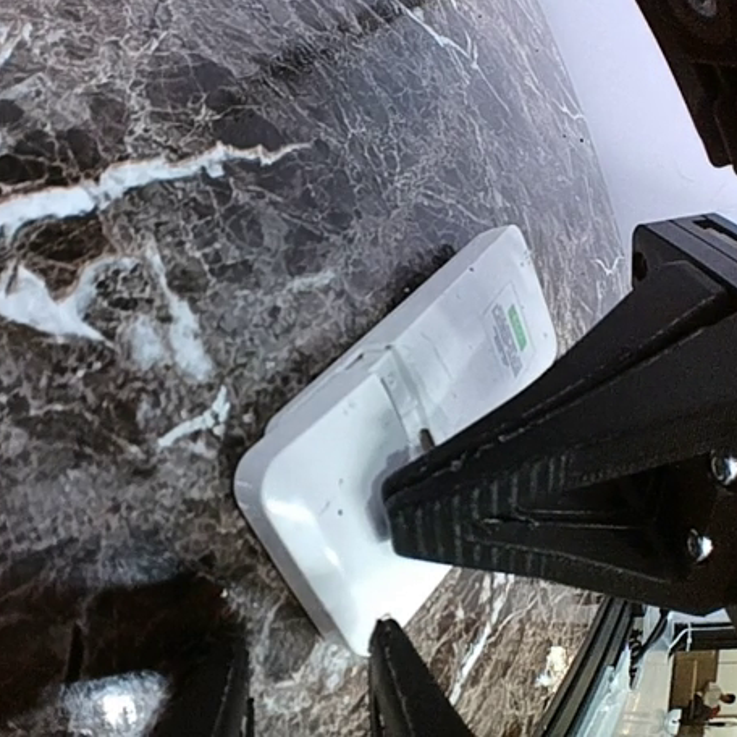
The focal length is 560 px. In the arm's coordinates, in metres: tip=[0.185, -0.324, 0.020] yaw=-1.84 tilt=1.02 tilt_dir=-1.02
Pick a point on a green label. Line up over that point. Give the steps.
Green label: pixel (514, 315)
Going straight down, the gripper lands at: (262, 633)
Error right in the image ≈ 0.089 m
Error up in the image ≈ 0.082 m
Image right, in the arm's axes = (cos(yaw), sin(yaw)) = (cos(-1.84), sin(-1.84)) = (-0.266, -0.964)
Image up, in the arm's axes = (-sin(yaw), cos(yaw)) = (0.964, -0.266)
Move = error right × image right + error up × image up = 0.089 × (-0.266, -0.964) + 0.082 × (0.964, -0.266) = (0.055, -0.108) m
Goal = tip + move = (0.185, -0.324) + (0.055, -0.108) = (0.240, -0.432) m
Length of the move = √(0.055² + (-0.108)²) = 0.121 m
Lined up before the move (within 0.02 m)? 0.121 ≥ 0.02, so no
